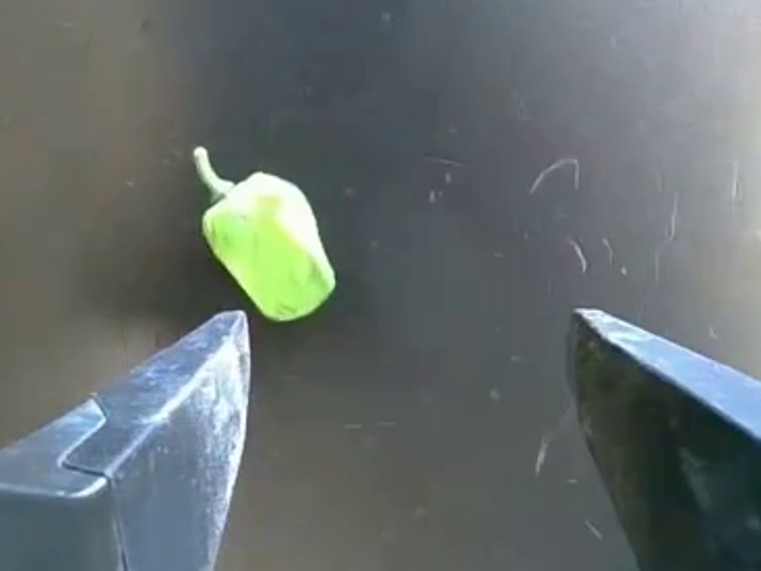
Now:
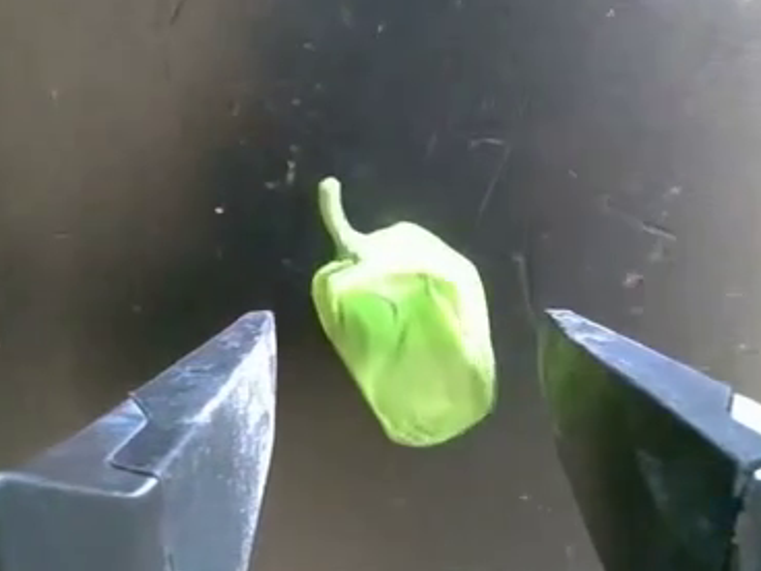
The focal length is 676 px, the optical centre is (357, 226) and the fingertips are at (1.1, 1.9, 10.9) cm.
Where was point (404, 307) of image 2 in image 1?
[253, 220]
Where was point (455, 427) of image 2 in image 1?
[310, 304]
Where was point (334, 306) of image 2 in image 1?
[209, 227]
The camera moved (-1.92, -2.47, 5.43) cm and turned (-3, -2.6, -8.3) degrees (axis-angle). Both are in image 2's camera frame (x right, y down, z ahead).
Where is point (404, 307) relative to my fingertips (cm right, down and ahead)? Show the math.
Match in image 1: (253, 220)
Lens distortion: small
Without the rotation = (253, 220) rotated by (3, 2.6, 8.3) degrees = (288, 172)
Parallax in y = 172 − 307 = -135 px
Pixels from centre = 172 − 226 = -54 px
Depth = (focal length × move down − pixels from centre × move ahead) / parallax = (676 × (-2.47) − (-54) × 5.43) / (-135) = (-1669.72 − (-293.22)) / (-135) = -1376.5 / (-135) = 10.2 cm
Right of the camera = (x − centre x) × depth / focal length = (404 − 357) × 10.2 / 676 = 0.7 cm
Down from the camera = (y − centre y) × depth / focal length = (307 − 226) × 10.2 / 676 = 1.2 cm
Offset = (right, down, depth) − fingertips = (0.7, 1.2, 10.2) − (1.1, 1.9, 10.9) = (-0.4, -0.7, -0.7) cm
Between the fingers? yes
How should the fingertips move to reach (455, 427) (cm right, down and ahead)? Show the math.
Match in image 1: (310, 304)
Lens distortion: small
Without the rotation = (310, 304) rotated by (3, 2.6, 8.3) degrees = (333, 263)
Parallax in y = 263 − 427 = -164 px
Pixels from centre = 263 − 226 = 37 px
Depth = (focal length × move down − pixels from centre × move ahead) / parallax = (676 × (-2.47) − 37 × 5.43) / (-164) = (-1669.72 − 200.91) / (-164) = -1870.63 / (-164) = 11.4 cm
Right of the camera = (x − centre x) × depth / focal length = (455 − 357) × 11.4 / 676 = 1.7 cm
Down from the camera = (y − centre y) × depth / focal length = (427 − 226) × 11.4 / 676 = 3.4 cm
Offset = (right, down, depth) − fingertips = (1.7, 3.4, 11.4) − (1.1, 1.9, 10.9) = (0.6, 1.5, 0.5) cm
Between the fingers? maybe
